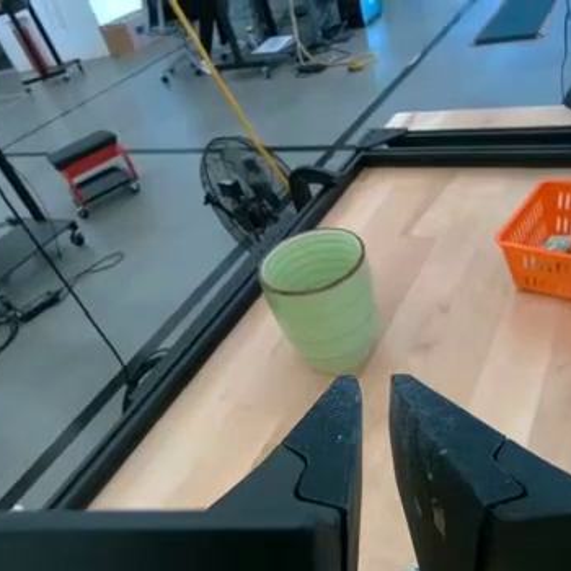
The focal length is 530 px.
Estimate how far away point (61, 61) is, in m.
5.85
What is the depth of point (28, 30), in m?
5.63
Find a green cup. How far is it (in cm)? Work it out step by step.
Position in the image: (314, 271)
Edges: (276, 314), (372, 292)
Apparent size = √((372 − 276)² + (314 − 292)²) = 98 px
Real size ≈ 7.6 cm
Depth = focal length × real size / apparent size = 530 × 7.6 / 98 = 41.1 cm
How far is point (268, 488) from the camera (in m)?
0.06
